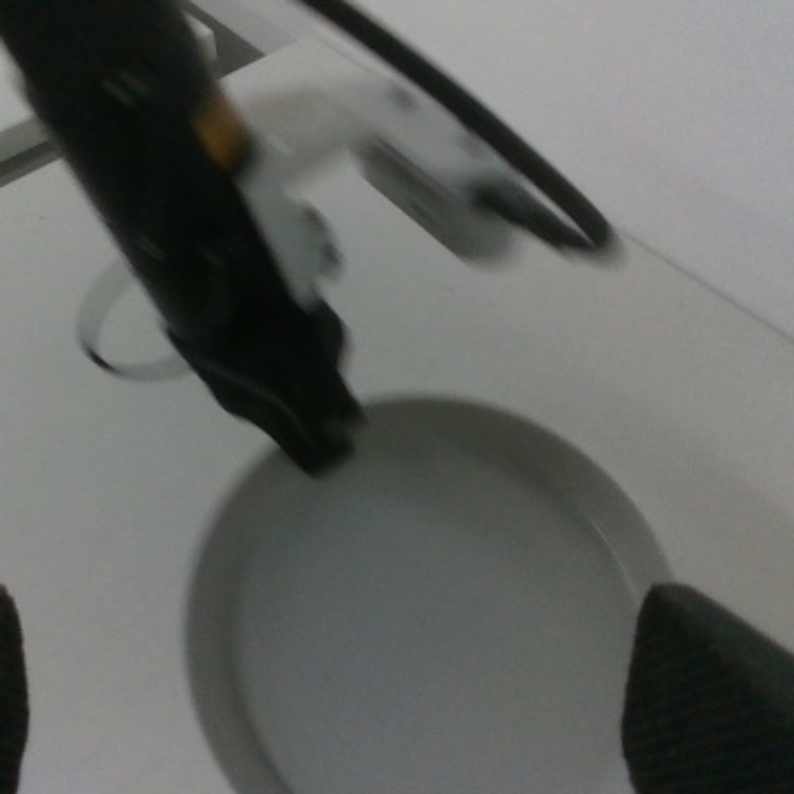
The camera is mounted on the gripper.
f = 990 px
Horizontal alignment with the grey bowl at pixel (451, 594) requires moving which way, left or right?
Right, no doubt.

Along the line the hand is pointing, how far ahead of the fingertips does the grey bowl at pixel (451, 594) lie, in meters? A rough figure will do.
0.32 meters or so.

